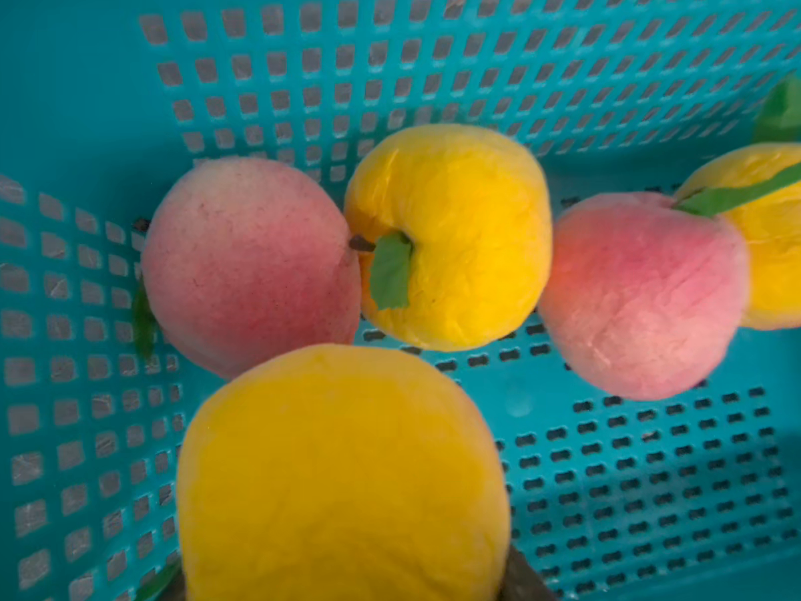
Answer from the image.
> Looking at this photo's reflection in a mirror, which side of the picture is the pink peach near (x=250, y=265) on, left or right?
right
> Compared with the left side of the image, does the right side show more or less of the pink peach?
less
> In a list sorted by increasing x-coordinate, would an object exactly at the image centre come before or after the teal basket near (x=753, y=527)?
before
